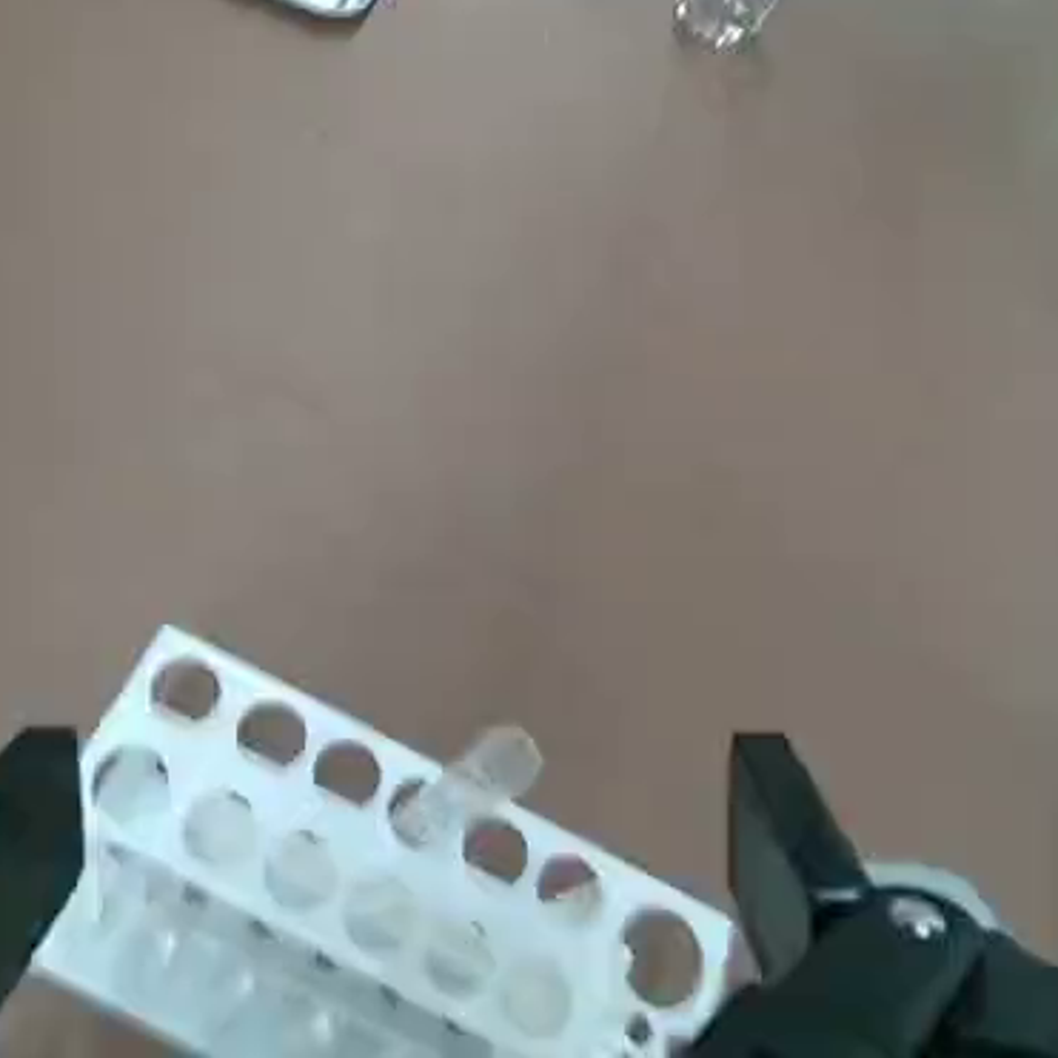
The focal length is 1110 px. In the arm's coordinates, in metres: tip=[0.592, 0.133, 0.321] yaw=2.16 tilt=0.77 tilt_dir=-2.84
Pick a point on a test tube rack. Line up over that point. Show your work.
Test tube rack: pixel (383, 891)
Spot straight below the gripper: (240, 986)
Offset right in the picture ≈ 0.037 m
Offset up in the picture ≈ 0.022 m
Picture right, in the arm's axes = (cos(yaw), sin(yaw)) = (cos(2.16), sin(2.16)) = (-0.556, 0.831)
Picture up, in the arm's axes = (-sin(yaw), cos(yaw)) = (-0.831, -0.556)
Move = offset right × picture right + offset up × picture up = 0.037 × (-0.556, 0.831) + 0.022 × (-0.831, -0.556) = (-0.039, 0.019) m
Target = tip + move = (0.592, 0.133) + (-0.039, 0.019) = (0.553, 0.152) m
Distance to move = √((-0.039)² + 0.019²) = 0.043 m
Already lined up (within 0.02 m)? 0.043 ≥ 0.02, so no
